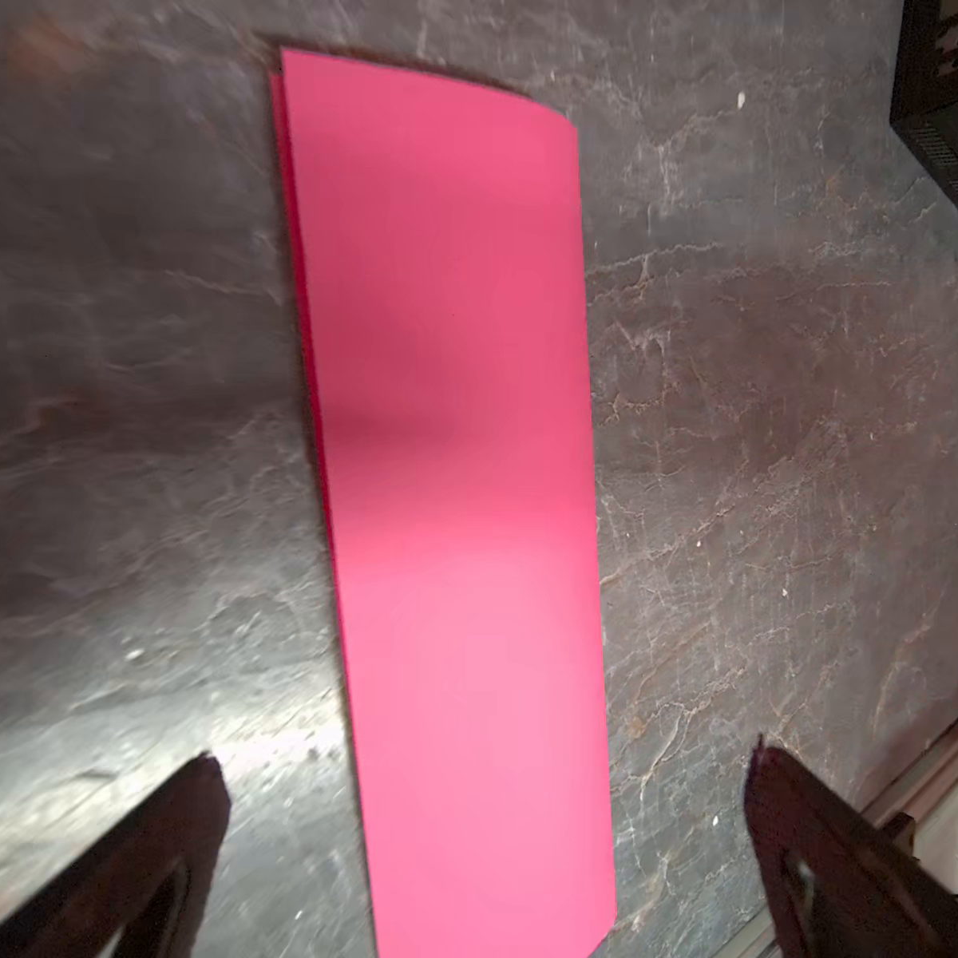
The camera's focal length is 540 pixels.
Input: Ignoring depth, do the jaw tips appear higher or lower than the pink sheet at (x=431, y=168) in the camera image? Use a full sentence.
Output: In the camera image, the jaw tips appear lower than the pink sheet at (x=431, y=168).
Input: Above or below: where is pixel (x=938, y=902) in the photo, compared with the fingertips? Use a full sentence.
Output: Pixel (x=938, y=902) appears below the fingertips in the photo.
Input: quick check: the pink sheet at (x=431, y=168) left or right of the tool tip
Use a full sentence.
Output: Aligning the TCP with the pink sheet requires a shift to the left.
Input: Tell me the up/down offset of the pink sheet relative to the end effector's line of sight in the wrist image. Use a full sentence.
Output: On the wrist cam picture, the pink sheet is away from where the fingers aim, vertically, by 9.2 centimetres up.
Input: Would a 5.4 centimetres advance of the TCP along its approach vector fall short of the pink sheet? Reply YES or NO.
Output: YES
